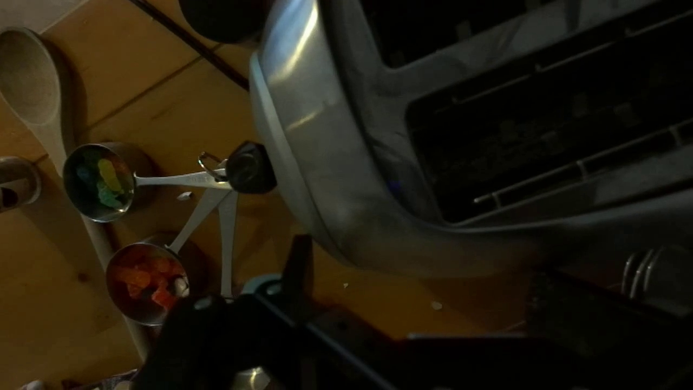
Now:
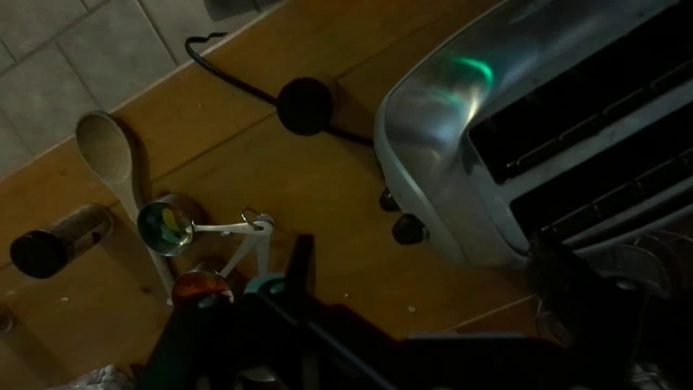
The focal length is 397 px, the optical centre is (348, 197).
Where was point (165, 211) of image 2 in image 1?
[103, 162]
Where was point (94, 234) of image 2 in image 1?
[5, 191]
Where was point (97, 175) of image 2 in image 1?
[18, 115]
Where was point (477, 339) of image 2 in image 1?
on the gripper
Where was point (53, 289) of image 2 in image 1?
out of view
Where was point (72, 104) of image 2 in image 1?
hidden
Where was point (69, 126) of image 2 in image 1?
hidden
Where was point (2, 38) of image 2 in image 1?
hidden
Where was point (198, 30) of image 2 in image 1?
hidden
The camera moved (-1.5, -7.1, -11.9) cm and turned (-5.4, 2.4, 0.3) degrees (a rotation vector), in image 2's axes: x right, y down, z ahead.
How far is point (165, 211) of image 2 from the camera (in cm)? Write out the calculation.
Match in image 1: (103, 162)
Lens distortion: small
Without the rotation = (103, 162) rotated by (5.4, -2.4, -0.3) degrees = (76, 124)
Disparity in x = 76 - 165 = -89 px
Pixels from centre = 76 - 348 = -272 px
Depth = (focal length * move right - pixels from centre * move ahead) / disparity = (397 * (-1.5) - (-272) * (-11.9)) / (-89) = (-595.5 - 3236.8) / (-89) = -3832.3 / (-89) = 43.1 cm
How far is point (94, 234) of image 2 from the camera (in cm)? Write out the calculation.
Match in image 1: (5, 191)
Lens distortion: small
Without the rotation = (5, 191) rotated by (5.4, -2.4, -0.3) degrees = (-27, 154)
Disparity in x = -27 - 94 = -121 px
Pixels from centre = -27 - 348 = -375 px
Depth = (focal length * move right - pixels from centre * move ahead) / disparity = (397 * (-1.5) - (-375) * (-11.9)) / (-121) = (-595.5 - 4462.5) / (-121) = -5058 / (-121) = 41.8 cm
